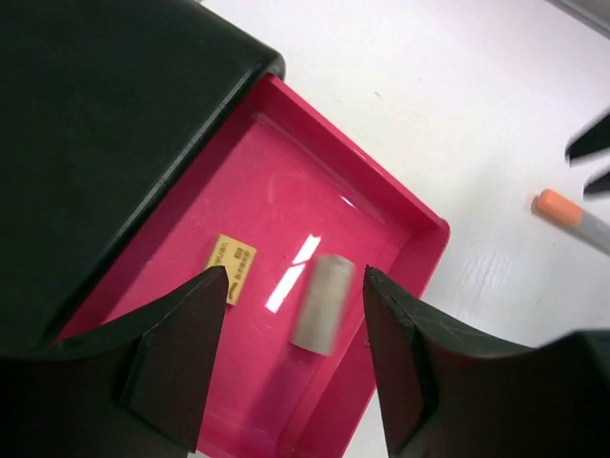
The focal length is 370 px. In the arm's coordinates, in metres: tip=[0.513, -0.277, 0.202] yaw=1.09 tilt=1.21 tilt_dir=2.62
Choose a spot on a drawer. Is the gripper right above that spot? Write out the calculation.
Drawer: pixel (420, 239)
Spot straight below the gripper: (283, 301)
Offset right in the picture ≈ 0.086 m
Offset up in the picture ≈ 0.039 m
Picture right, in the arm's axes = (cos(yaw), sin(yaw)) = (cos(1.09), sin(1.09)) = (0.462, 0.887)
Picture up, in the arm's axes = (-sin(yaw), cos(yaw)) = (-0.887, 0.462)
Move = offset right · picture right + offset up · picture up = 0.086 · (0.462, 0.887) + 0.039 · (-0.887, 0.462) = (0.005, 0.094) m
Target = tip + move = (0.513, -0.277) + (0.005, 0.094) = (0.518, -0.183) m
Distance to move = √(0.005² + 0.094²) = 0.094 m
Lined up (within 0.02 m)? 0.094 ≥ 0.02, so no
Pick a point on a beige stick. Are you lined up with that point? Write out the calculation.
Beige stick: pixel (322, 304)
Spot straight below the gripper: (283, 301)
Offset right in the picture ≈ 0.022 m
Offset up in the picture ≈ -0.002 m
Picture right, in the arm's axes = (cos(yaw), sin(yaw)) = (cos(1.09), sin(1.09)) = (0.462, 0.887)
Picture up, in the arm's axes = (-sin(yaw), cos(yaw)) = (-0.887, 0.462)
Move = offset right · picture right + offset up · picture up = 0.022 · (0.462, 0.887) + (-0.002) · (-0.887, 0.462) = (0.012, 0.019) m
Target = tip + move = (0.513, -0.277) + (0.012, 0.019) = (0.525, -0.258) m
Distance to move = √(0.012² + 0.019²) = 0.022 m
Lined up (within 0.02 m)? 0.022 ≥ 0.02, so no
